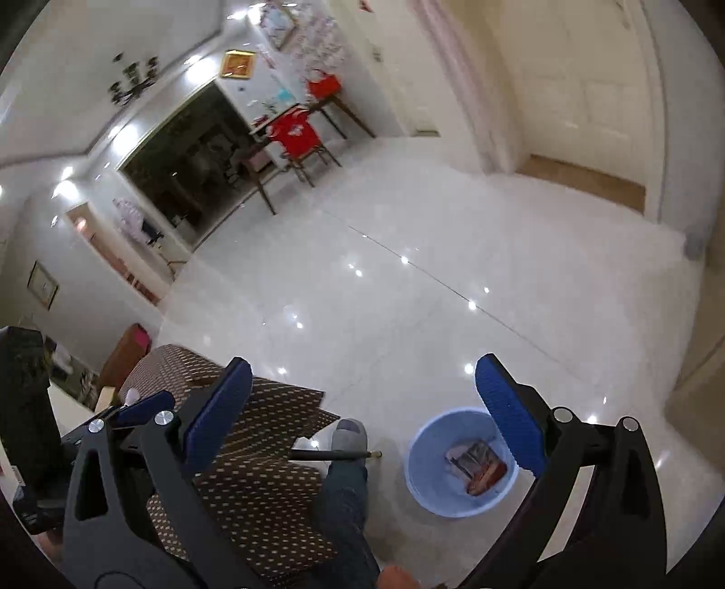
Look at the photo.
How far away does the grey shoe at pixel (349, 434) sit from the point where this was shot in centimetres? -> 80.3 cm
What's the range from the camera to the bin at pixel (460, 465) in centimetres? -> 59.9 cm
I'd like the distance from the camera to the spot at pixel (543, 112). Give it in centimetres. -> 104.5 cm
Tell me the distance from the viewpoint to the spot at pixel (296, 284). Give it in centimetres. -> 171.0 cm
Not the pixel distance, the real one: how far is the spot at pixel (543, 112) from the bin at pixel (460, 465) in centimetres? -> 159.8 cm
